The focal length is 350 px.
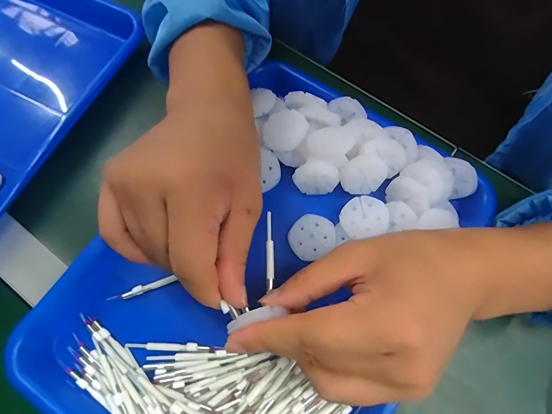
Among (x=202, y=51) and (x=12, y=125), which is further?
(x=12, y=125)

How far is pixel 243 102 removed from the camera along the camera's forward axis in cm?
23.7

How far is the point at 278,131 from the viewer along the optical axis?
0.972ft

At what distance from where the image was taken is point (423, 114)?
0.370 metres

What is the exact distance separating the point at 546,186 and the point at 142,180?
32.0cm

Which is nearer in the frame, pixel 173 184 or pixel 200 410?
pixel 173 184

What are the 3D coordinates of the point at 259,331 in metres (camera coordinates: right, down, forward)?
(-0.009, 0.067, 0.187)

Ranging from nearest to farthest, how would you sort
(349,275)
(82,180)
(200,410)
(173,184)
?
(173,184), (349,275), (200,410), (82,180)

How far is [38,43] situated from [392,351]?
0.440 m

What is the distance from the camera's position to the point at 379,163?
11.13 inches

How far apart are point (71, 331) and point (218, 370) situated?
0.386 feet

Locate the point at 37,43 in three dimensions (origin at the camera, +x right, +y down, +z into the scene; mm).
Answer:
(-252, -173, 369)

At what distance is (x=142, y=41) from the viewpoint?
0.341 metres

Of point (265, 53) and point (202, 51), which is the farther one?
point (265, 53)

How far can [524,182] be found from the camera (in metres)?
0.310

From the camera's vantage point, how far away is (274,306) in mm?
201

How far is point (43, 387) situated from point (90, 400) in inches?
1.30

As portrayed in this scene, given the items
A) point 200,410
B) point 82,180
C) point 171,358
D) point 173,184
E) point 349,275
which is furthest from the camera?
point 82,180

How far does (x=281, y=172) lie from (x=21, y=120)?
0.852 ft

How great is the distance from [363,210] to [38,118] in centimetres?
32.0

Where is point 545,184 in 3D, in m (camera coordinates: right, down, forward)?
(0.229, -0.019, 0.296)

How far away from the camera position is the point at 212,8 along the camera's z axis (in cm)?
25.0

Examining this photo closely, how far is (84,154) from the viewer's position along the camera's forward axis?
337 mm
